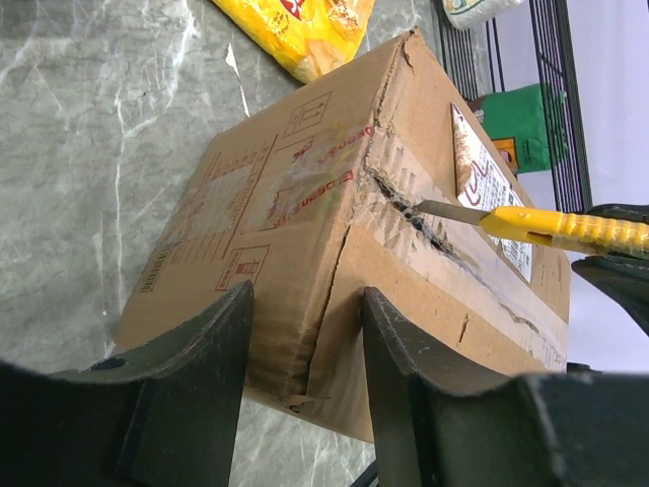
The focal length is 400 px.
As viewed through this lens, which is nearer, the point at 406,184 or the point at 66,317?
the point at 406,184

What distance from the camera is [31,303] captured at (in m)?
0.228

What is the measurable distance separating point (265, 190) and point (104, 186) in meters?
0.134

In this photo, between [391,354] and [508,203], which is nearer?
[391,354]

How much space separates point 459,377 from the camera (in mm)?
68

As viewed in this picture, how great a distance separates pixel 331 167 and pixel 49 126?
0.194m

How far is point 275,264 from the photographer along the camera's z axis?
0.160 metres

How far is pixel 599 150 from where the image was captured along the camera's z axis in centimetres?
69.8

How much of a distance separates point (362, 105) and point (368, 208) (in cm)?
4.9

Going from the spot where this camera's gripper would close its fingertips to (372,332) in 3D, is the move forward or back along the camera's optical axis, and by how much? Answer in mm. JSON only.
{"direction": "back", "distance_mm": 36}

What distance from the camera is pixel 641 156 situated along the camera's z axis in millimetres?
660

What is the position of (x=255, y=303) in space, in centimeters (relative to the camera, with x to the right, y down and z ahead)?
(-2.7, 2.3, 15.7)

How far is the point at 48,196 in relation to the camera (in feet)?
0.783

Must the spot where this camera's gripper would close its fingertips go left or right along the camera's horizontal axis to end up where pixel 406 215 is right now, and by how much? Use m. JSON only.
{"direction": "right", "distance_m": 0.042}

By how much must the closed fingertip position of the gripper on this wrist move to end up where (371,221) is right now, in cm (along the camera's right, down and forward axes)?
(2.5, -2.7, 0.8)

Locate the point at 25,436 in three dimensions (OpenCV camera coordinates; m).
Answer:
(-0.031, 0.020, 0.041)

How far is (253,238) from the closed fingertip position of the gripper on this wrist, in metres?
0.047

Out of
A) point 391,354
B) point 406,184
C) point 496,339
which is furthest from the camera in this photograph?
point 496,339

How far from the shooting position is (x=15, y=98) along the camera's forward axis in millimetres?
232

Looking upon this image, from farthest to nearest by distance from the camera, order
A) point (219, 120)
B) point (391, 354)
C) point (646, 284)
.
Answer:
point (219, 120)
point (646, 284)
point (391, 354)

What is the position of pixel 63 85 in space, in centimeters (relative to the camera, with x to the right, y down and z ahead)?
(-16.5, -10.2, 25.0)

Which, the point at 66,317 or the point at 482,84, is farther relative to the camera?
the point at 482,84

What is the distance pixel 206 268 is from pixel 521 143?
1.617 ft

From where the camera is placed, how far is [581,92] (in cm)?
69.5

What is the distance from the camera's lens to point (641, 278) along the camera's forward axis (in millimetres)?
127

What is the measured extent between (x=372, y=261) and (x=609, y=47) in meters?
0.756

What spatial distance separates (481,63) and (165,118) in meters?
0.617
